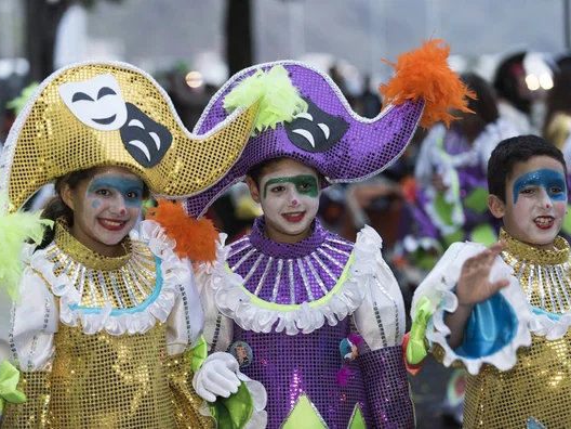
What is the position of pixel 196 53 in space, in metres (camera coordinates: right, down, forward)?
(-2.80, -5.04, 36.50)

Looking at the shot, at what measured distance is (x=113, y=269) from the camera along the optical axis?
162 inches

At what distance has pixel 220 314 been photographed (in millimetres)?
4376

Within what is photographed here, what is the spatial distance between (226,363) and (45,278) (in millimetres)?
704

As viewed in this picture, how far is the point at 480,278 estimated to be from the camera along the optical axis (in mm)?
3798

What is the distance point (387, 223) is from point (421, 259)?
3.68 m

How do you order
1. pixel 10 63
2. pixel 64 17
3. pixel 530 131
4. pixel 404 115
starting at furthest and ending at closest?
pixel 10 63, pixel 64 17, pixel 530 131, pixel 404 115

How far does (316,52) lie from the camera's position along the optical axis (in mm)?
34856

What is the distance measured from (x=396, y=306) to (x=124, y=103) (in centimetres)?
127

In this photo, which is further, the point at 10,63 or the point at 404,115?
the point at 10,63

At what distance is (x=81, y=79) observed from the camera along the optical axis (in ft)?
13.3

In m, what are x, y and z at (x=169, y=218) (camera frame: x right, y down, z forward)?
(-0.44, 0.01, 4.37)

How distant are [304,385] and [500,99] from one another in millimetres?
5162

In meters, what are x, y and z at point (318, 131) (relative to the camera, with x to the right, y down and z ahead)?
(0.12, -0.31, 4.40)

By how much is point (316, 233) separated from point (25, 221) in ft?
3.94

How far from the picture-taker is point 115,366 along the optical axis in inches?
157

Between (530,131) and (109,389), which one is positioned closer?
(109,389)

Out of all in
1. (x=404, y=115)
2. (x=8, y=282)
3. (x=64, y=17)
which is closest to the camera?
(x=8, y=282)

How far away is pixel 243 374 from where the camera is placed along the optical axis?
427 centimetres

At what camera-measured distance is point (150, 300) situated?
410 centimetres

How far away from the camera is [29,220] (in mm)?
3829

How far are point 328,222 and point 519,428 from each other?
8.85 m

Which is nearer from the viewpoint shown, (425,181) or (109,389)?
(109,389)
